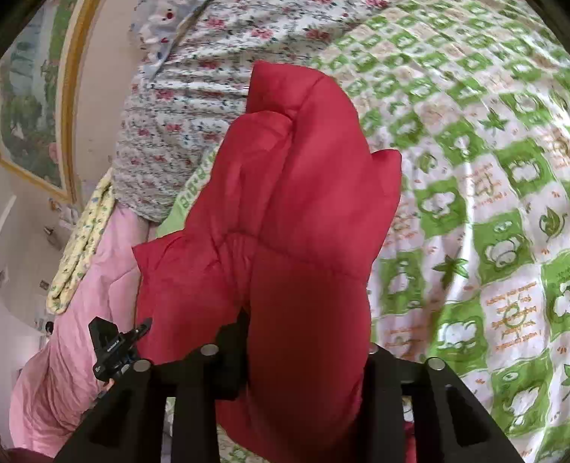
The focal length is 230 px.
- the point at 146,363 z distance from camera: 62 millimeters
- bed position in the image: 191,111
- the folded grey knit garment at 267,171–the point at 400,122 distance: not in the image
